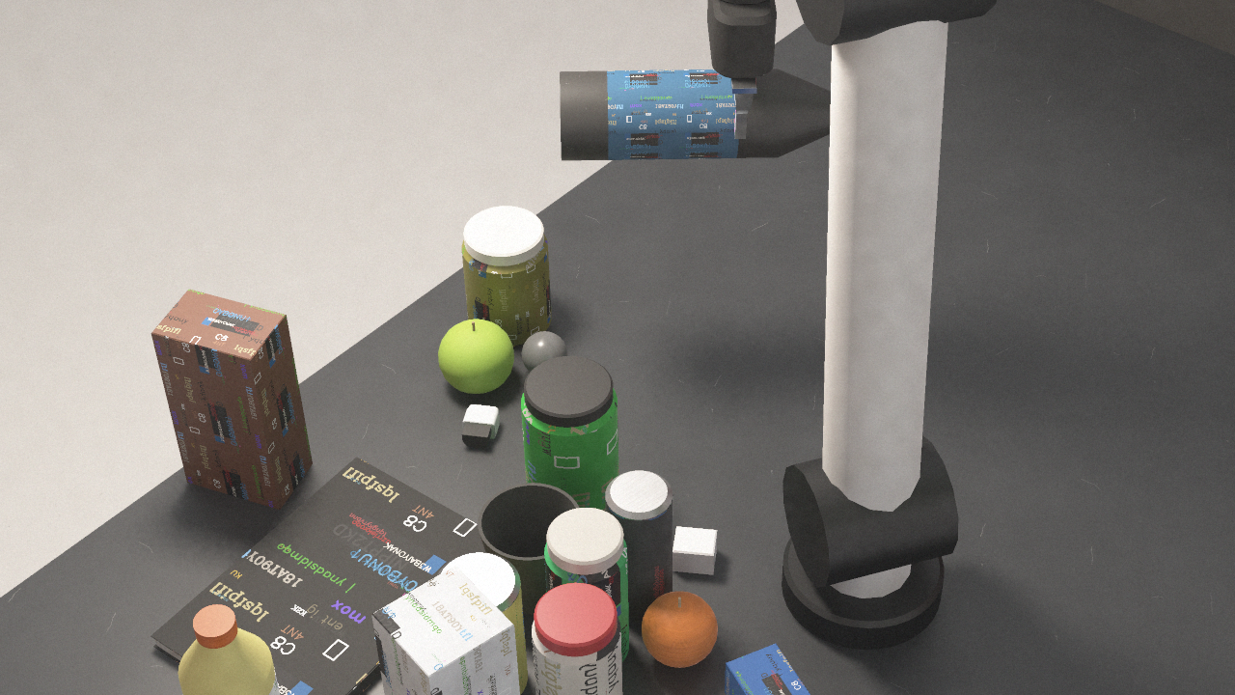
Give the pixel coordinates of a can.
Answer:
(644, 535)

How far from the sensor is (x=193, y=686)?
4.580 ft

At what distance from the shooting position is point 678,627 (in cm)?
152.2

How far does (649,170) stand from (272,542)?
2.043 ft

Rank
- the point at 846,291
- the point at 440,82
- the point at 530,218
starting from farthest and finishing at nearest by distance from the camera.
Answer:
the point at 440,82
the point at 530,218
the point at 846,291

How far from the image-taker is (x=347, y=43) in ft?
11.077

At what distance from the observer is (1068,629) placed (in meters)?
1.580

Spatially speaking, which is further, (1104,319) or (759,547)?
(1104,319)

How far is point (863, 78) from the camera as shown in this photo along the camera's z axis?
1.275 meters

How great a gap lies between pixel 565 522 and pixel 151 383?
140.8cm

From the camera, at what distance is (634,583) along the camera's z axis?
155.3cm

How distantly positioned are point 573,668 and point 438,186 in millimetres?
1737

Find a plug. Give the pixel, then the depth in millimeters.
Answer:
(480,425), 1741 millimeters

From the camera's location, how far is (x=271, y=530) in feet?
5.496

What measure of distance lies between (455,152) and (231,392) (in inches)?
61.92

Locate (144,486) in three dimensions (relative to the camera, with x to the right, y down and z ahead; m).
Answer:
(-0.636, 0.186, 2.602)

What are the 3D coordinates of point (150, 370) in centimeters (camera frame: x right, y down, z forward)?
(-66.7, 3.2, 277.0)

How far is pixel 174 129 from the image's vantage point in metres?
3.198

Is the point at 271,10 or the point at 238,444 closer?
the point at 238,444
